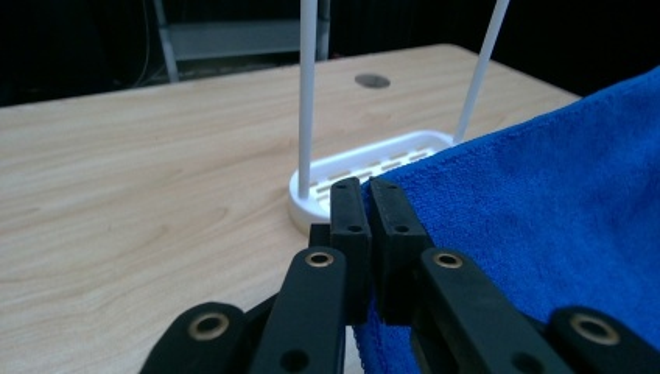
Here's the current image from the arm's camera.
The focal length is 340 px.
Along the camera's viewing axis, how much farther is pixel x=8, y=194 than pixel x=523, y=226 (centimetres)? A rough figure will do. 11 cm
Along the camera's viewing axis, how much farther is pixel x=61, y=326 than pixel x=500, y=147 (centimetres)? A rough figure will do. 4 cm
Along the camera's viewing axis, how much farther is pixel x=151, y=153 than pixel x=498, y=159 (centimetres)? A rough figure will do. 16 cm
